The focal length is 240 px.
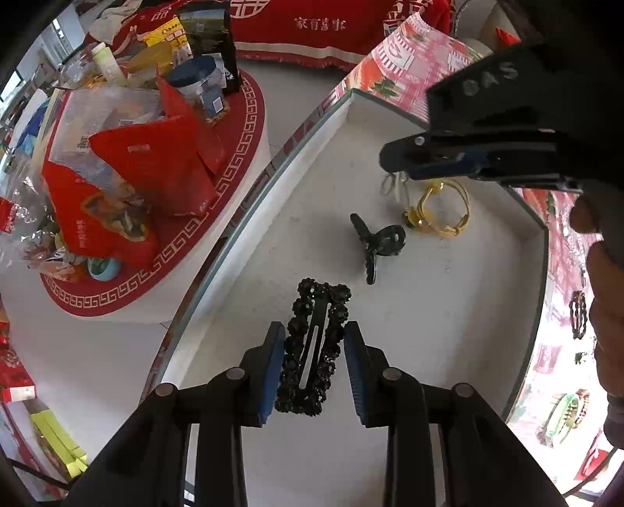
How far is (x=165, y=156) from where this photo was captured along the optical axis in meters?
0.22

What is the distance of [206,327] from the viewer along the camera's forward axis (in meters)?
0.13

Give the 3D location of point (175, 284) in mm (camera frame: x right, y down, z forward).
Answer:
(-249, 33, 379)

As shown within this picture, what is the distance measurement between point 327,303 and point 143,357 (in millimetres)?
804

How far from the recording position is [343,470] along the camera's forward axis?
113 mm

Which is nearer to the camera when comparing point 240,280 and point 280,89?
point 240,280

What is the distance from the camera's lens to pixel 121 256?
25.9 cm

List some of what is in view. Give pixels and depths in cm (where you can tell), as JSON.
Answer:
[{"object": "white tray", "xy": [449, 351], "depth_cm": 13.5}, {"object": "yellow hair tie", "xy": [441, 213]}, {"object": "low round table", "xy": [239, 148], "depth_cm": 39.1}, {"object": "green bangle", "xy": [562, 417]}, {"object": "black bow clip", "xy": [376, 244], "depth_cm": 13.1}, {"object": "silver clip", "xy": [394, 187], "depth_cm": 15.9}]

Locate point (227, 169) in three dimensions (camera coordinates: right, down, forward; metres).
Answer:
(-0.152, -0.171, 0.379)

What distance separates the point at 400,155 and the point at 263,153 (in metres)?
0.37

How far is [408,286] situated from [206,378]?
13.8 cm

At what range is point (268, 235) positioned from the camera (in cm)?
14.6

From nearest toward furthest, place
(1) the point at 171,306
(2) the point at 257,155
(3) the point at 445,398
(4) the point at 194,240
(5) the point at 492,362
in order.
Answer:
(3) the point at 445,398, (5) the point at 492,362, (4) the point at 194,240, (2) the point at 257,155, (1) the point at 171,306

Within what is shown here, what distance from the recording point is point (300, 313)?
12.2cm

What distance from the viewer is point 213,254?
0.11 m

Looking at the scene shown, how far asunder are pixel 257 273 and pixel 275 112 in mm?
940

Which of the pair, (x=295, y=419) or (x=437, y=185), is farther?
(x=437, y=185)

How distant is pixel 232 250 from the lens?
0.12 meters
